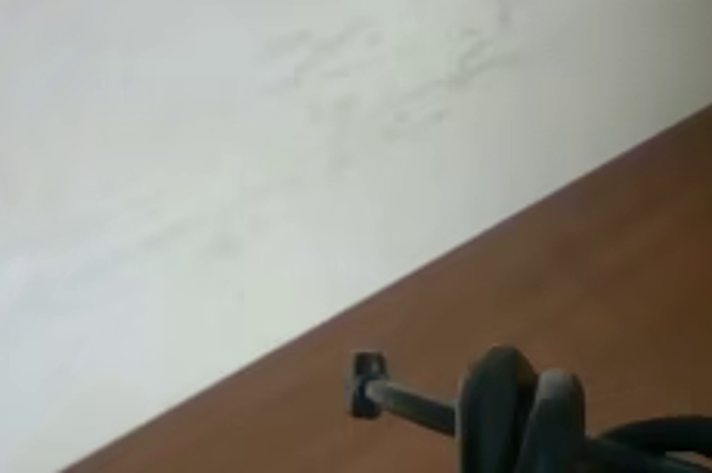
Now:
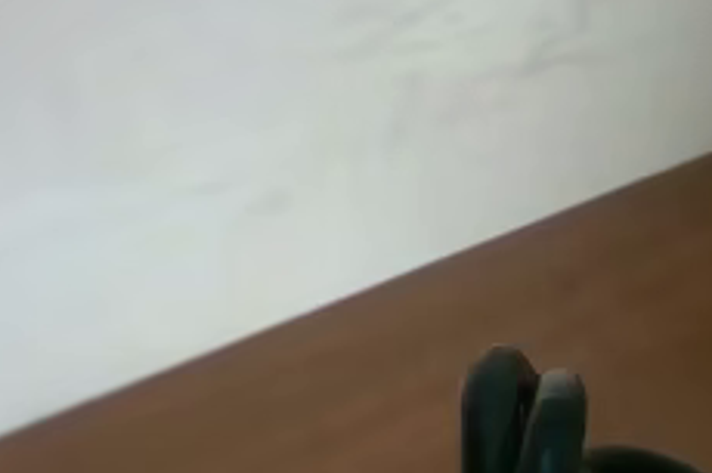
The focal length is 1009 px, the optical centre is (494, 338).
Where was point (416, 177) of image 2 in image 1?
[364, 201]
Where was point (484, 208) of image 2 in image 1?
[437, 222]
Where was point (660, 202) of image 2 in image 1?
[612, 191]
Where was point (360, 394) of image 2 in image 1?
[338, 422]
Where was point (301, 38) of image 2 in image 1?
[228, 80]
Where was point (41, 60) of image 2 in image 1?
out of view
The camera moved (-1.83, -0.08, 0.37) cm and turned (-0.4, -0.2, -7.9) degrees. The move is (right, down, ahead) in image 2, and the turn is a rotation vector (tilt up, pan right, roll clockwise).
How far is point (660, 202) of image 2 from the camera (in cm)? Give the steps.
Match in image 1: (612, 191)
Lens distortion: small
With the camera's turn undone = (612, 191) rotated by (0.4, 0.2, 7.9) degrees = (635, 202)
Shift in x = 635 − 660 = -25 px
Pixels from centre = 635 − 494 = 141 px
Depth = (focal length × move right − pixels from centre × move ahead) / shift = (1009 × (-1.83) − 141 × 0.37) / (-25) = (-1846.47 − 52.17) / (-25) = -1898.64 / (-25) = 75.9 cm
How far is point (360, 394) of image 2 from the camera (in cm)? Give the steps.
Match in image 1: (338, 422)
Lens distortion: small
With the camera's turn undone = (338, 422) rotated by (0.4, 0.2, 7.9) degrees = (332, 393)
Shift in x = 332 − 360 = -28 px
Pixels from centre = 332 − 494 = -162 px
Depth = (focal length × move right − pixels from centre × move ahead) / shift = (1009 × (-1.83) − (-162) × 0.37) / (-28) = (-1846.47 − (-59.94)) / (-28) = -1786.53 / (-28) = 63.8 cm
